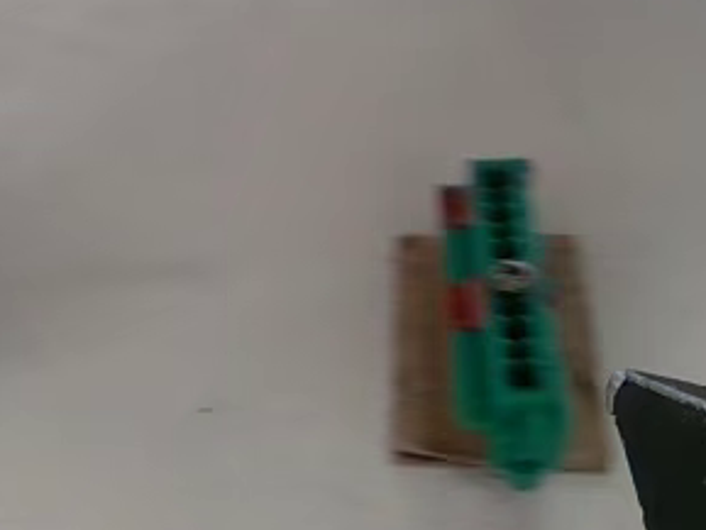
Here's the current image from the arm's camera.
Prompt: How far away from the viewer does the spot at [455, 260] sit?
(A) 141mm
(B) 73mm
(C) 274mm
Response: A

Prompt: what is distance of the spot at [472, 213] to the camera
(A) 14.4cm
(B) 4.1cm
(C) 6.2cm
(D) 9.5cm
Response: A

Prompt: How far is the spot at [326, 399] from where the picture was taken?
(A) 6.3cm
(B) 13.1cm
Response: B

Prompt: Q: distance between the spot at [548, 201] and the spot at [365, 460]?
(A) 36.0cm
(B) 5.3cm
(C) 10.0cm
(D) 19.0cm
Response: B

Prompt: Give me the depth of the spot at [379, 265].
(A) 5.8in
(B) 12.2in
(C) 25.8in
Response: A

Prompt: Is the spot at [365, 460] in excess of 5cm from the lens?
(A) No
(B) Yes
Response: B

